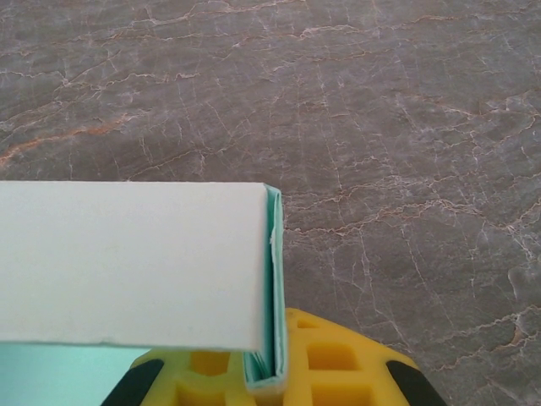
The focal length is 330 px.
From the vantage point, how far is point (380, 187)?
0.181m

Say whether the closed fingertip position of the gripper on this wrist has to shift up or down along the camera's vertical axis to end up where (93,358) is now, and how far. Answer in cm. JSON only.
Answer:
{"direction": "down", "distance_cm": 3.3}

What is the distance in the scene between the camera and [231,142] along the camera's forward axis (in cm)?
20.0

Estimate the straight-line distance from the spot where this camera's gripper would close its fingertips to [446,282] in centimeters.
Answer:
10.4

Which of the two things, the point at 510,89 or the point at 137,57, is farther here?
the point at 137,57

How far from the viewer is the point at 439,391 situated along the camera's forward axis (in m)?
0.138

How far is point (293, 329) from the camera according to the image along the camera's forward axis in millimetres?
77

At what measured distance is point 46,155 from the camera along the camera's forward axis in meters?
0.205

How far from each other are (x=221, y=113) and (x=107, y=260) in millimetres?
162

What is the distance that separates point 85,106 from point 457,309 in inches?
9.85

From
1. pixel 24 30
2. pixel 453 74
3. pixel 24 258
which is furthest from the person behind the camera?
pixel 24 30

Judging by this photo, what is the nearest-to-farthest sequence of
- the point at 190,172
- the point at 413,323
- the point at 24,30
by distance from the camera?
the point at 413,323 < the point at 190,172 < the point at 24,30

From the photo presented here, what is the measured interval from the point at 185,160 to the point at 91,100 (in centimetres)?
8.8

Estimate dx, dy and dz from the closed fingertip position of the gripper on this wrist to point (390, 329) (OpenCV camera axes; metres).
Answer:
(0.052, 0.023, 0.056)

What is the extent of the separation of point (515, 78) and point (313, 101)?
5.08 inches

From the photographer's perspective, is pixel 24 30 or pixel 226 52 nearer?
pixel 226 52

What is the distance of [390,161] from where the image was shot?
0.614 ft

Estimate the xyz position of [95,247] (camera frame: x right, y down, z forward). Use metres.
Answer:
(-0.035, 0.009, 0.064)

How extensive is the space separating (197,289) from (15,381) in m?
0.138

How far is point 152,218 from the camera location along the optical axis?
0.226 ft

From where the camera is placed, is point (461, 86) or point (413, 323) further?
point (461, 86)

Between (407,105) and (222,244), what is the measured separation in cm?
18.0

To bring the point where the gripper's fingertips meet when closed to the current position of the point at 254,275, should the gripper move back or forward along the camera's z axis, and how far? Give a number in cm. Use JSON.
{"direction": "back", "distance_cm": 3.3}

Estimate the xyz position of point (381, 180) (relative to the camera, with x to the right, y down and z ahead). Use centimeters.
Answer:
(5.9, -1.1, 18.2)

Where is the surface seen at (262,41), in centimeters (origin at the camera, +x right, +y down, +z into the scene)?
(-0.8, -11.5, 23.8)

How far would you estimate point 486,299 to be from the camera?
15.2cm

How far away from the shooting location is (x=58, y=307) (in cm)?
5.7
